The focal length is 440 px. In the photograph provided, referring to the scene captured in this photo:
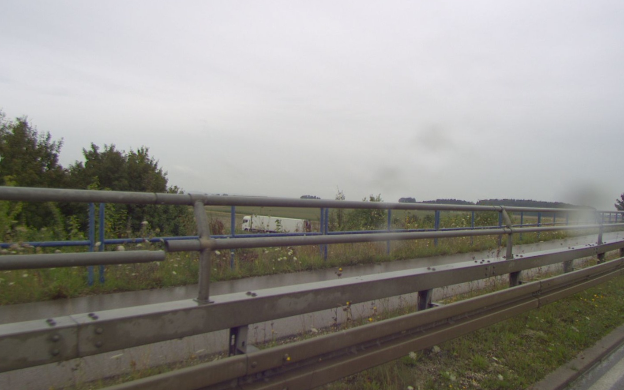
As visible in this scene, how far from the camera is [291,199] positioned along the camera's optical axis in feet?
25.3

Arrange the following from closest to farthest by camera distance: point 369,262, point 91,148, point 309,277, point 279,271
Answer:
point 309,277, point 279,271, point 369,262, point 91,148

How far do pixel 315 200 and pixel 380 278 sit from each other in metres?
1.98

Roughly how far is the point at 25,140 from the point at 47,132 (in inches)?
43.3

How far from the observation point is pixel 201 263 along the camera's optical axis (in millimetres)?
7248

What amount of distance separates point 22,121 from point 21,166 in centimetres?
215

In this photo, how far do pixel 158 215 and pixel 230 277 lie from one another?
57.8 ft

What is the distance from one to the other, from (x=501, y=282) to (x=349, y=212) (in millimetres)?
14077

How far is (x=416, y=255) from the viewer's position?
1012 centimetres

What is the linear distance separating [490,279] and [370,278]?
1.76 meters

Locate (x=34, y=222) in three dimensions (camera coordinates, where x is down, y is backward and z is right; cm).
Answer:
(123, -2014, -1295)

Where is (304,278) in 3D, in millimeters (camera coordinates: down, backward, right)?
(1272, -6904, -125)

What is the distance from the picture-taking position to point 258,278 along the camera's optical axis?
22.0 ft

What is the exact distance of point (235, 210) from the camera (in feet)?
22.8

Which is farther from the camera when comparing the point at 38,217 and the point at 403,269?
the point at 38,217

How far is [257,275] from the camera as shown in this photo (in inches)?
274

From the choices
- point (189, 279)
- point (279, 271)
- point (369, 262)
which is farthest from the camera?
point (369, 262)

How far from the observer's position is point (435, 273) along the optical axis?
7643 millimetres

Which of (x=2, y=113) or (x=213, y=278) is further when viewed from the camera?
(x=2, y=113)

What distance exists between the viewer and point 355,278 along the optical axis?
693cm

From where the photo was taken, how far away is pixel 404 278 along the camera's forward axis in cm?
689

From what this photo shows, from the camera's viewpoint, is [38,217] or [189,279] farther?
[38,217]

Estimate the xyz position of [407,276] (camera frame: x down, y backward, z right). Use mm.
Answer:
(1293, -7173, 1560)
